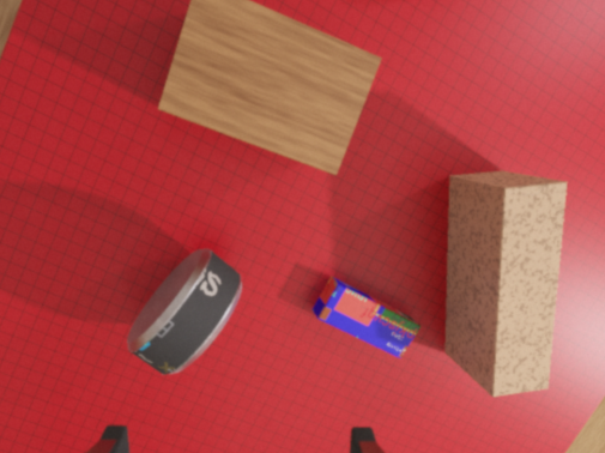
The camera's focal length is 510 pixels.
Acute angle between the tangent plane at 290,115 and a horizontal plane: 0 deg
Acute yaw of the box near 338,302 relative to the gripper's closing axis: 29 deg
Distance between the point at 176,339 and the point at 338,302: 5.3 in
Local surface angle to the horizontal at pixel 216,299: 40 deg
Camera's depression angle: 73 deg
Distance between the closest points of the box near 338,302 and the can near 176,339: 2.8 in
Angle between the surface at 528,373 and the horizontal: 0 deg
